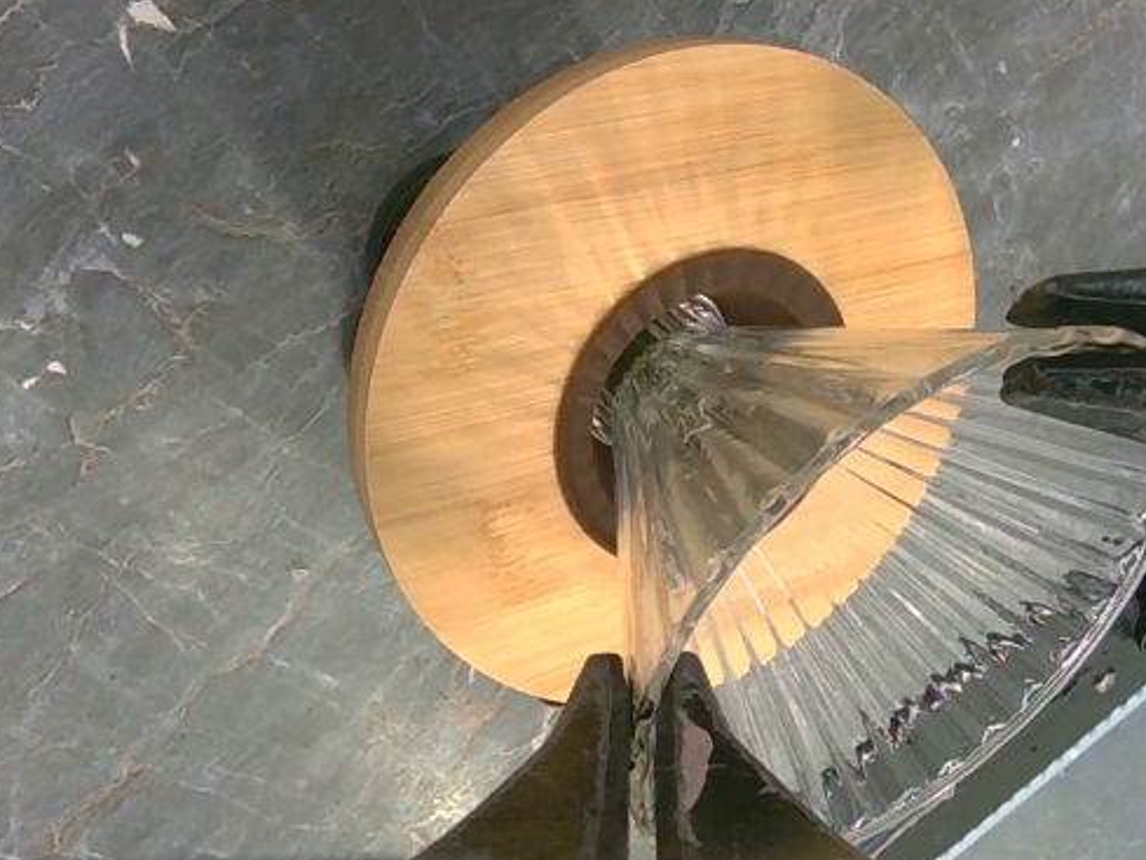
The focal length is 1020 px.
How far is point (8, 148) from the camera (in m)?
0.188
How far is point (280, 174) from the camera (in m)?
0.213
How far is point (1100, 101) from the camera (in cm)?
31.5
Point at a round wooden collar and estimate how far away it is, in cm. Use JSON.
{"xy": [687, 151], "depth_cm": 15.2}
